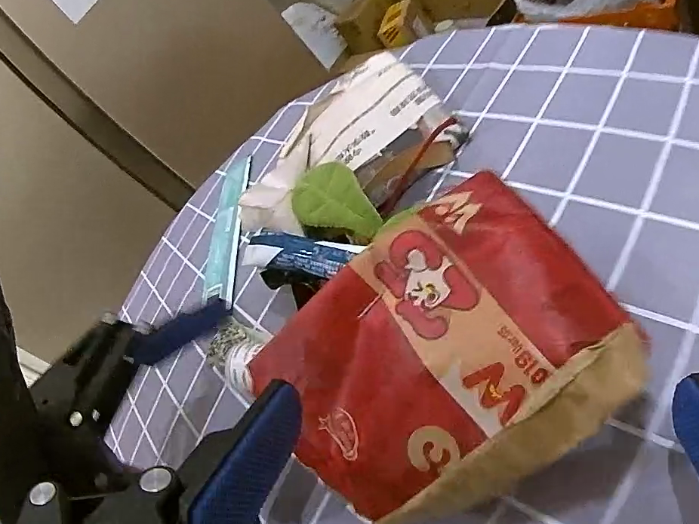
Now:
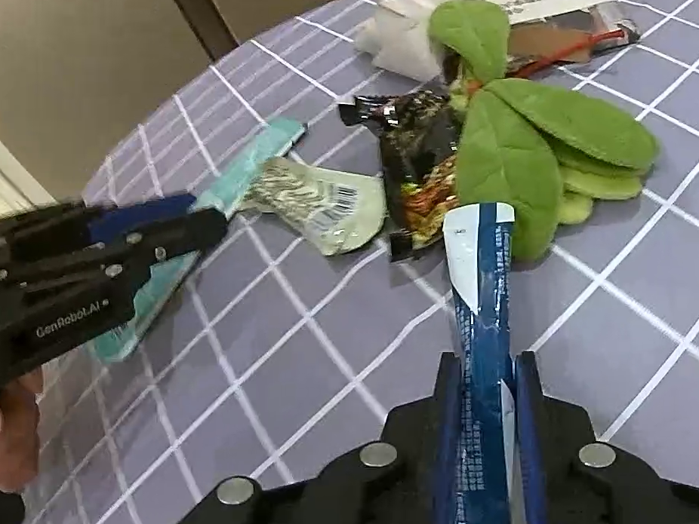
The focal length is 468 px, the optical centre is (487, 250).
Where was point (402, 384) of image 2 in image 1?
hidden
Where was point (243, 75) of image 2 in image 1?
[188, 242]
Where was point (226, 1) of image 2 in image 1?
[163, 148]
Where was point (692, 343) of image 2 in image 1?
hidden
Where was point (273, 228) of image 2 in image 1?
hidden
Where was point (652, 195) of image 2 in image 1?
hidden
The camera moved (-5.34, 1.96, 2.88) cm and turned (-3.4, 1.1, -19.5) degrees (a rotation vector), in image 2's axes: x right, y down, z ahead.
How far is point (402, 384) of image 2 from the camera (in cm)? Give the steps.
In image 1: hidden, so can't triangulate
Depth: about 13.8 cm
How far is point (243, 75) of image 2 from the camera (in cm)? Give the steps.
In image 1: (188, 242)
Lens distortion: too large to triangulate
Depth: about 28.5 cm
